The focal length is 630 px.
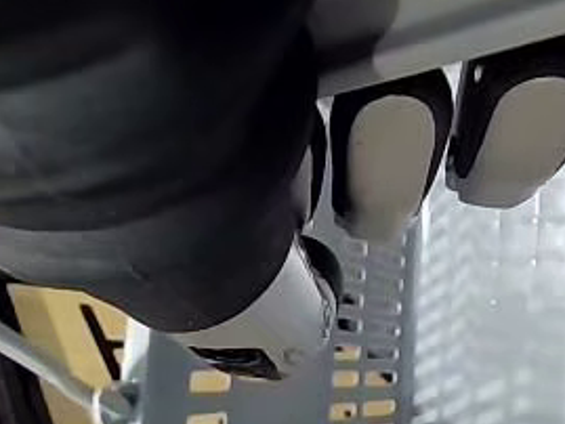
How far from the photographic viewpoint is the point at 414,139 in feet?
0.321

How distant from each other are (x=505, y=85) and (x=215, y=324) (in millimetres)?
53

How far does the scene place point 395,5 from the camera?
0.074 metres

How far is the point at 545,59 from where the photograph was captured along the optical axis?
90 millimetres

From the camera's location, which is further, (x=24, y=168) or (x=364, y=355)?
(x=364, y=355)

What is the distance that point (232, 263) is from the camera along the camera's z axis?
0.263ft

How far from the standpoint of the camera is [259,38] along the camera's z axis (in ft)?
0.206

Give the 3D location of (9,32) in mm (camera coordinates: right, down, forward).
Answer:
(-21, -13, 50)

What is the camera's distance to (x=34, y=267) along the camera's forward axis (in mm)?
76

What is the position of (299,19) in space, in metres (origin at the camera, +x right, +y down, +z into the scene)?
(0.002, -0.019, 0.068)

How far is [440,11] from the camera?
0.243ft

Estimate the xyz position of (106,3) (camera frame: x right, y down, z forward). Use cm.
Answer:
(-1.4, -1.6, 5.2)

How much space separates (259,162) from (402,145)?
0.035m

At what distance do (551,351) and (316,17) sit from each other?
0.293 m

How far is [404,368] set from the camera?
0.358 m

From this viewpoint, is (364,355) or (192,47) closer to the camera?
(192,47)

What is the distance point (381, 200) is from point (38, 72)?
0.069 m

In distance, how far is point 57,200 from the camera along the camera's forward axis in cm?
6.5

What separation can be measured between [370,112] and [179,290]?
0.038 m
